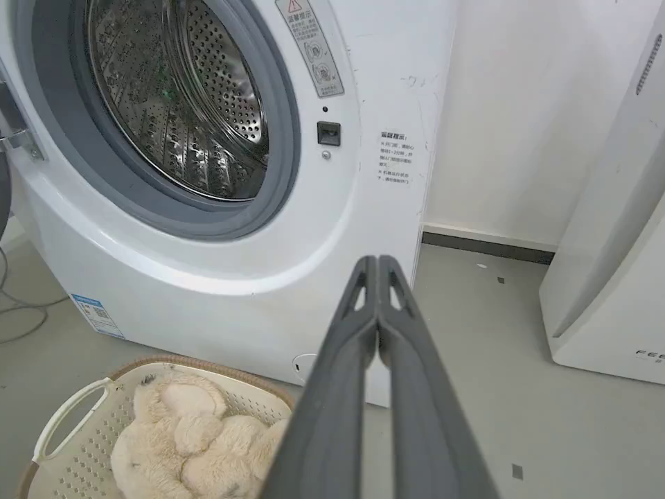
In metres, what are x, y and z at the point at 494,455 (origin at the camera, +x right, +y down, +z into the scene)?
(0.259, 0.332, 0.518)

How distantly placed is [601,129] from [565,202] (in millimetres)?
177

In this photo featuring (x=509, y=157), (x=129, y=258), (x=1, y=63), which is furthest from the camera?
(x=509, y=157)

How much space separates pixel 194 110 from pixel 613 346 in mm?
883

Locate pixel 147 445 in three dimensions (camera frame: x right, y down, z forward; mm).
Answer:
(-230, 245, 445)

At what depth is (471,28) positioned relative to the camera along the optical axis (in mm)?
634

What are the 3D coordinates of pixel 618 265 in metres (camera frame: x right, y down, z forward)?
(0.449, 0.026, 0.481)

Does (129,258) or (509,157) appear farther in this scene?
(509,157)

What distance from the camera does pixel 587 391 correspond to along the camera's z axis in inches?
23.12

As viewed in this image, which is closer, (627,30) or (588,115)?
(627,30)

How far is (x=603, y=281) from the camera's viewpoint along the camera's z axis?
51.0 cm

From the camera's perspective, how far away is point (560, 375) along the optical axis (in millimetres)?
618

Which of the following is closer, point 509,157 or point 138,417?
point 138,417

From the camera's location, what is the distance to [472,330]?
71.8 cm

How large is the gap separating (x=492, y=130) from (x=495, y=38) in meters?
0.18

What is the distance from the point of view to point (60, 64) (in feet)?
1.39

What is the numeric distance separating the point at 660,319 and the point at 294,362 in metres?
0.59

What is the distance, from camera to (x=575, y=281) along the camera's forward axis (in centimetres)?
56.7

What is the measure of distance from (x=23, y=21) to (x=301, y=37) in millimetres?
308

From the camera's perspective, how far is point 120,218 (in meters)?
0.51

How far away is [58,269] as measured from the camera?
615 millimetres

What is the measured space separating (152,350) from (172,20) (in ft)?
2.04

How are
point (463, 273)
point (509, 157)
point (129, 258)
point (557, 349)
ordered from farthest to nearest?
point (463, 273) > point (509, 157) > point (557, 349) > point (129, 258)
